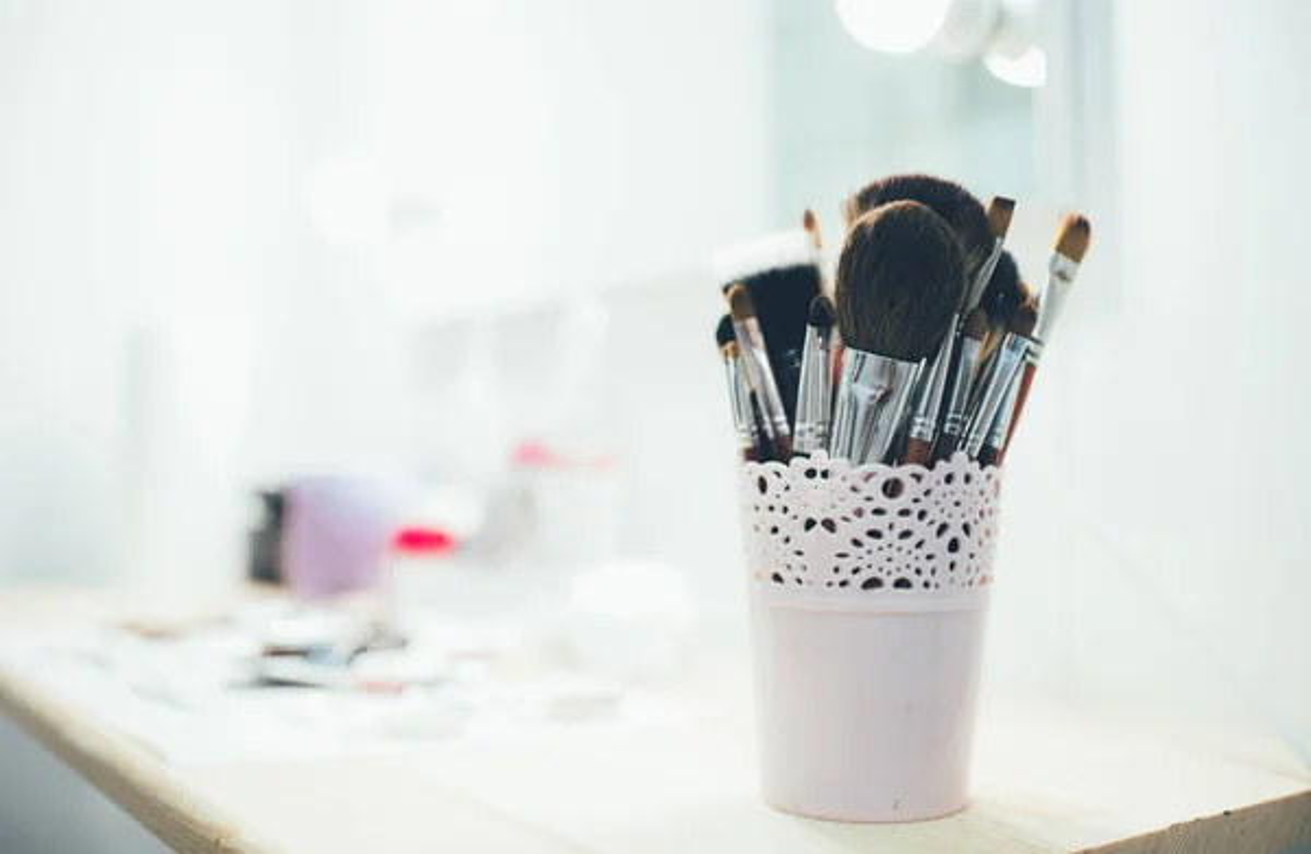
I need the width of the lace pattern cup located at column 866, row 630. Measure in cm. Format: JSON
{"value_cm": 7.5}

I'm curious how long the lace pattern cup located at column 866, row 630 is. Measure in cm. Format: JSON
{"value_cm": 11.8}

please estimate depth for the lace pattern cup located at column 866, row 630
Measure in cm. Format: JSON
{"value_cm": 66.5}

